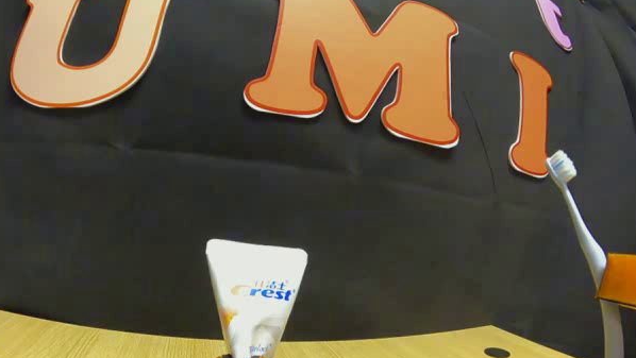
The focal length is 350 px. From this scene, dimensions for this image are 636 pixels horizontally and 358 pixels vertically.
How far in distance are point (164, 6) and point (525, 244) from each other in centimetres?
91.0

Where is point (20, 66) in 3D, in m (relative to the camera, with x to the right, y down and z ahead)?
(-0.506, -0.265, 0.408)

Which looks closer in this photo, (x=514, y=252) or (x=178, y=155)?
(x=178, y=155)

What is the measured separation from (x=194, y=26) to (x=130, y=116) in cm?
20.6

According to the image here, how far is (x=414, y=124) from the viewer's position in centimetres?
58.1

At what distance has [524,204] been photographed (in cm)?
66.9

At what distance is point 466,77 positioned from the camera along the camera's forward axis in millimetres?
630

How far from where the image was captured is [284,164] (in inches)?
20.68

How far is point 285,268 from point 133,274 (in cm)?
42.1

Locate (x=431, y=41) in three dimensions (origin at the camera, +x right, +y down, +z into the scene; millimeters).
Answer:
(238, -312, 606)

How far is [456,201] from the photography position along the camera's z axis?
0.62 metres

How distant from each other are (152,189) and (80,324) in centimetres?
30.5

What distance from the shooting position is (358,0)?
577 millimetres

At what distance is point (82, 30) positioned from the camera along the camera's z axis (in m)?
0.44

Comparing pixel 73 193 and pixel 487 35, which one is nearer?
pixel 73 193

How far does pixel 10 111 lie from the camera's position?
0.40m

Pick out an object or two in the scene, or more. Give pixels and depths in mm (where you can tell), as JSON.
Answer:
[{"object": "toothpaste", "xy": [256, 293], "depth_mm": 141}, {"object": "toothbrush", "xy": [612, 354]}]
